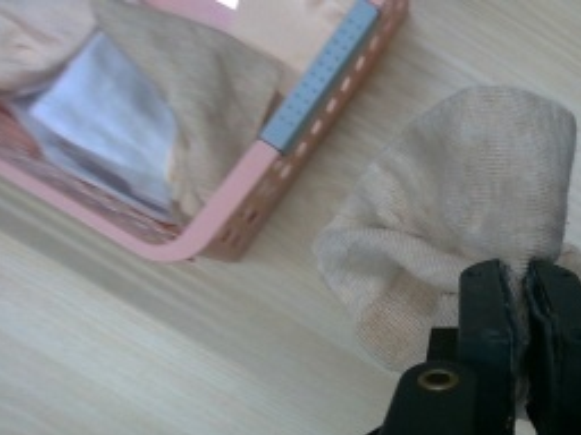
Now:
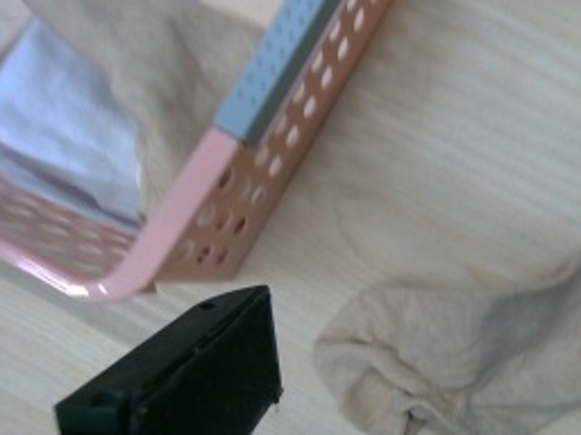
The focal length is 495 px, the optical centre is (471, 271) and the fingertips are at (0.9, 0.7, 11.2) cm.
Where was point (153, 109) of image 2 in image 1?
[200, 120]
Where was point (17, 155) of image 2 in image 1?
[68, 145]
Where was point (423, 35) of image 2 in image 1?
[406, 77]
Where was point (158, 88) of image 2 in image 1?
[204, 104]
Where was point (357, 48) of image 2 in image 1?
[355, 84]
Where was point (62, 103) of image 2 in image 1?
[109, 106]
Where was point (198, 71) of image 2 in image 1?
[232, 92]
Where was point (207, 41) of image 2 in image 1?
[241, 70]
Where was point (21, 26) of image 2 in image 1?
[81, 40]
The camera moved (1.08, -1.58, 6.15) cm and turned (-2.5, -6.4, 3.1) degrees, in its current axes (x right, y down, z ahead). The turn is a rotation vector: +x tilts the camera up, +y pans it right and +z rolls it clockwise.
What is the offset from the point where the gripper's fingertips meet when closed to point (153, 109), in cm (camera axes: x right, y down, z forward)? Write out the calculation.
In image 1: (200, 120)
Lens distortion: small
With the camera's turn undone = (200, 120) rotated by (2.5, 6.4, -3.1) degrees = (257, 118)
Shift in x = 257 − 153 = 104 px
Pixels from centre = 257 − 471 = -214 px
Depth = (focal length × move right − pixels from centre × move ahead) / shift = (495 × 1.08 − (-214) × 6.15) / 104 = (534.6 − (-1316.1)) / 104 = 1850.7 / 104 = 17.8 cm
Right of the camera = (x − centre x) × depth / focal length = (153 − 471) × 17.8 / 495 = -11.4 cm
Down from the camera = (y − centre y) × depth / focal length = (109 − 271) × 17.8 / 495 = -5.8 cm
From the fingertips = (right, down, depth) − fingertips = (-11.4, -5.8, 17.8) − (0.9, 0.7, 11.2) = (-12.3, -6.5, 6.6) cm
Between the fingers? no
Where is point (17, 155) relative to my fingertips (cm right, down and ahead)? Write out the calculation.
In image 1: (68, 145)
Lens distortion: small
With the camera's turn undone = (68, 145) rotated by (2.5, 6.4, -3.1) degrees = (143, 152)
Shift in x = 143 − 17 = 126 px
Pixels from centre = 143 − 471 = -328 px
Depth = (focal length × move right − pixels from centre × move ahead) / shift = (495 × 1.08 − (-328) × 6.15) / 126 = (534.6 − (-2017.2)) / 126 = 2551.8 / 126 = 20.3 cm
Right of the camera ≈ -18.8 cm
Down from the camera ≈ -4.8 cm
From the fingertips = (right, down, depth) − fingertips = (-18.8, -4.8, 20.3) − (0.9, 0.7, 11.2) = (-19.7, -5.5, 9.1) cm
Between the fingers? no
